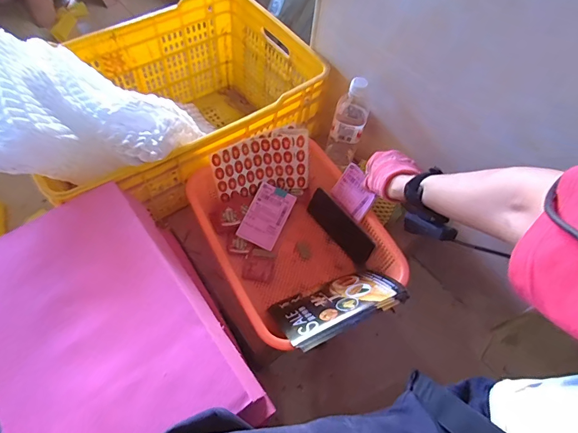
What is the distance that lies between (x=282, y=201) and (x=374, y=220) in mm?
194

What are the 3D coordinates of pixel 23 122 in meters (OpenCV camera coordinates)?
(-0.384, -0.135, 0.544)

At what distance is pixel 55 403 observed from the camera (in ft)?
1.44

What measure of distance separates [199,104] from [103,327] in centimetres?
76.9

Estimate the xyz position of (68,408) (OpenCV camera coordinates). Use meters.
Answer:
(-0.256, 0.223, 0.440)

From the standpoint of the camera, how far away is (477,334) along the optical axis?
2.831 feet

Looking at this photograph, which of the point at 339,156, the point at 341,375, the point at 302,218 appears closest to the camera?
the point at 302,218

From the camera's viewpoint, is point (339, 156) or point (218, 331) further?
point (339, 156)

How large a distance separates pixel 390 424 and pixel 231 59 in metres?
0.95

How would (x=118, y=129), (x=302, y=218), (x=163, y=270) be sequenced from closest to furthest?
1. (x=163, y=270)
2. (x=118, y=129)
3. (x=302, y=218)

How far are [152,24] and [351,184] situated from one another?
1.905 ft

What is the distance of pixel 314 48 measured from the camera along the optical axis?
0.81m

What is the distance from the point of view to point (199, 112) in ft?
3.42

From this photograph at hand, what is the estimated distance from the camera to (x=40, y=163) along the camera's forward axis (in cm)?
58.0

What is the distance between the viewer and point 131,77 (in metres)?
0.92

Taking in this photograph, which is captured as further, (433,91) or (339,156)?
(339,156)

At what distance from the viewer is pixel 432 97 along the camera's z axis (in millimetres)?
646

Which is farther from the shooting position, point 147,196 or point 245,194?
point 245,194

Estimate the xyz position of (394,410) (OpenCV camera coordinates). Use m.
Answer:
(0.113, 0.210, 0.429)

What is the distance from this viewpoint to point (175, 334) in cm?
49.8

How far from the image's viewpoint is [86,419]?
0.44 m

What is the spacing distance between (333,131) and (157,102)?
0.34 metres

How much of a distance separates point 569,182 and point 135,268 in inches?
18.99
